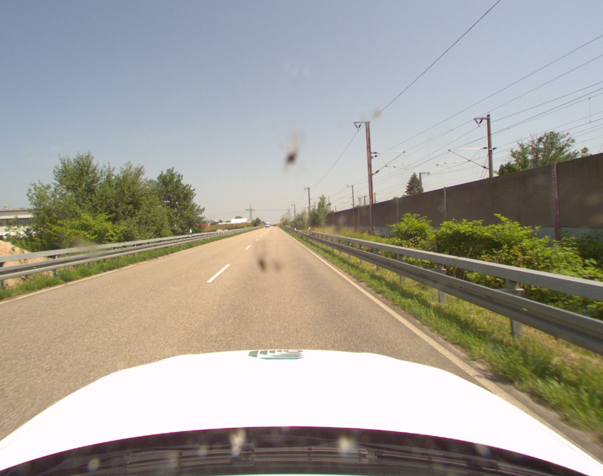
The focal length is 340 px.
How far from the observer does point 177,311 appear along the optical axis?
598 cm

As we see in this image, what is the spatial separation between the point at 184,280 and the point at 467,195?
14.9 metres

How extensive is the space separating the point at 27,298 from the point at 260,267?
6.85 metres

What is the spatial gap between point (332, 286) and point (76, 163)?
2030 centimetres

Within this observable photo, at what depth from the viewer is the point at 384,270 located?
1062cm

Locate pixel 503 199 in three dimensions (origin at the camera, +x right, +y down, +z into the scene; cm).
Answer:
(855, -168, 1530)

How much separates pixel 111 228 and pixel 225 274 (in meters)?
13.0

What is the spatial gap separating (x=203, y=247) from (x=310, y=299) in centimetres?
1842

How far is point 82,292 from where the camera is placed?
779cm

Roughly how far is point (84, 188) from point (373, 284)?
19.7 meters

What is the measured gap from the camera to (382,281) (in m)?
8.11

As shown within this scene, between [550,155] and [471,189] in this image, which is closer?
[471,189]

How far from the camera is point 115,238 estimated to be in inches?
709

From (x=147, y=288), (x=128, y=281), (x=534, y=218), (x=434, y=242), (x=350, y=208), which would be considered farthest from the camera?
(x=350, y=208)

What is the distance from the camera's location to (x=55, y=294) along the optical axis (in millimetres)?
7446

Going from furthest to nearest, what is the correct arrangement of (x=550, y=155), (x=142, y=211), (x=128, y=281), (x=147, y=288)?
(x=550, y=155) > (x=142, y=211) > (x=128, y=281) > (x=147, y=288)

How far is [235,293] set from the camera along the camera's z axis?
750cm

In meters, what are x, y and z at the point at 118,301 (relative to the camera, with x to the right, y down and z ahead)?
(-3.91, 1.32, 6.83)

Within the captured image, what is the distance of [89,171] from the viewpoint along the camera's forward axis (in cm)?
2002

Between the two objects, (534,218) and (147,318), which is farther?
(534,218)

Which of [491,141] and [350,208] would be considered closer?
[491,141]

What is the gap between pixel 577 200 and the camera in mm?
11785

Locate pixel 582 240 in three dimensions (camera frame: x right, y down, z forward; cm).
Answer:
(847, 4, 1113)
